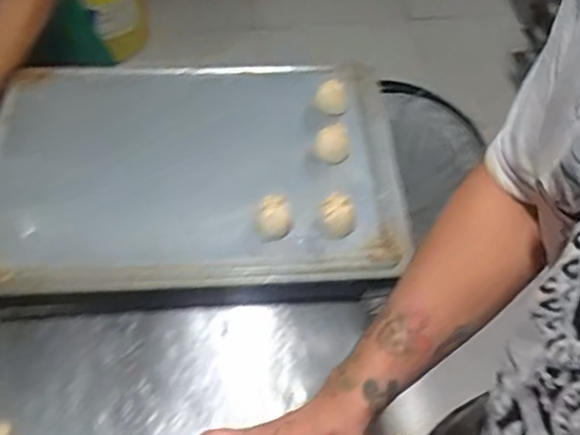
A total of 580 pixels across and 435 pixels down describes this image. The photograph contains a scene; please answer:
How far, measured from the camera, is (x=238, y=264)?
0.657m

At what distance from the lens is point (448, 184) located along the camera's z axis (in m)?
1.382

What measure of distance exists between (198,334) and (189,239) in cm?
10.2

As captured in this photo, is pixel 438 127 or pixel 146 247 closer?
pixel 146 247

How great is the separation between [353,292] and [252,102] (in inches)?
11.28

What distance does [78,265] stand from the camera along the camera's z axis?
646 millimetres

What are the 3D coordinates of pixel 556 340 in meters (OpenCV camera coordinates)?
(0.155, 0.072, 0.358)

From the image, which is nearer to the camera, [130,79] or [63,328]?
[63,328]

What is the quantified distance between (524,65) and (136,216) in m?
1.528

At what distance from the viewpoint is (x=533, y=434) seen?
390 millimetres

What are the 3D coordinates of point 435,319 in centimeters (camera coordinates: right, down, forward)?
(11.4, 8.0, 48.7)

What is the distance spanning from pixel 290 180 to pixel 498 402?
378 mm

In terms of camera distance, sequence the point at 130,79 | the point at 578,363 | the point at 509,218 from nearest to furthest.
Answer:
the point at 578,363 < the point at 509,218 < the point at 130,79

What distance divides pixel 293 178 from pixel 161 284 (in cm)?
20.4

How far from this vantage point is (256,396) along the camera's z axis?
0.640 metres

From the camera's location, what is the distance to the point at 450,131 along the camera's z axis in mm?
1328

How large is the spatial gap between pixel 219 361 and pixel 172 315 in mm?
75

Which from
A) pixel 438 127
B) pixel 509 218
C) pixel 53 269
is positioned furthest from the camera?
pixel 438 127

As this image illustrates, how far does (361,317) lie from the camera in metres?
0.687

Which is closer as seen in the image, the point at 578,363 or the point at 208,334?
the point at 578,363

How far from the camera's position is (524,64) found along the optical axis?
1884mm

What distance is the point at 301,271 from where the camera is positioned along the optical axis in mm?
652

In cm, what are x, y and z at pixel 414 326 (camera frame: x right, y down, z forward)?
(9.7, 8.5, 48.7)
